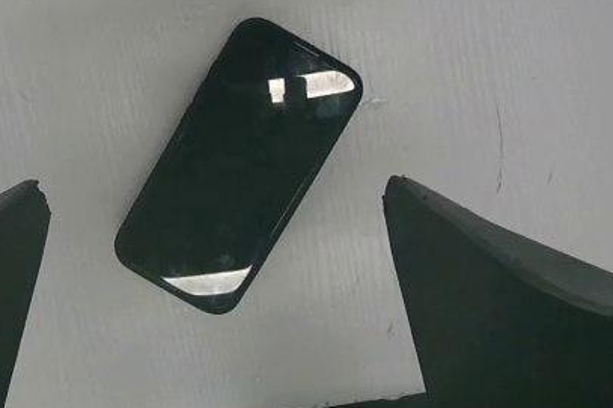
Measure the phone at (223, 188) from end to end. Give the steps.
Actual size ≈ 15.2 cm
Opposite edges: (164, 288), (310, 43)
Apparent size = √((310 − 164)² + (288 − 43)²) = 285 px
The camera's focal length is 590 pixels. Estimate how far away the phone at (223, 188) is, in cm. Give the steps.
Depth = focal length × actual size ÷ apparent size = 590 × 15.2 ÷ 285 = 31.5 cm
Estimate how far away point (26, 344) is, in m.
0.327
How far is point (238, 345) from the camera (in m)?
0.326
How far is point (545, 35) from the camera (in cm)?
30.6
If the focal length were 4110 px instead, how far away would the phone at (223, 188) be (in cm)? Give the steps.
Depth = focal length × actual size ÷ apparent size = 4110 × 15.2 ÷ 285 = 219.2 cm
